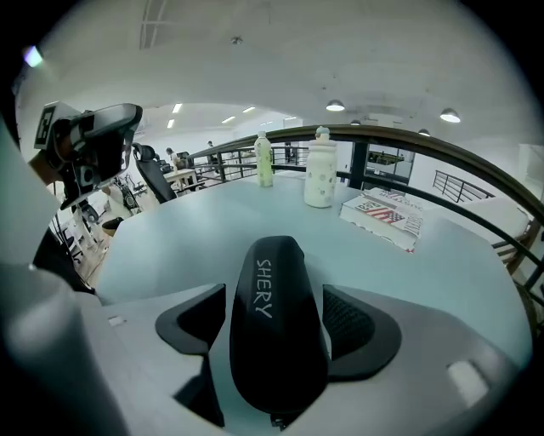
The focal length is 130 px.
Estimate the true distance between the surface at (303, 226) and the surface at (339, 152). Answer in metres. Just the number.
8.272
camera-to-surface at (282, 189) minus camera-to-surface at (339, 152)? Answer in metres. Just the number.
-5.875
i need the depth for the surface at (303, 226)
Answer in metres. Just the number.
0.274
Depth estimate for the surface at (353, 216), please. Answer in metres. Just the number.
0.254
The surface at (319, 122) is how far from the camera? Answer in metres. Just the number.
4.774
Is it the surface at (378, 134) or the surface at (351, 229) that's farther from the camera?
surface at (378, 134)
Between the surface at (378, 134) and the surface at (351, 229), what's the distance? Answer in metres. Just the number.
0.459
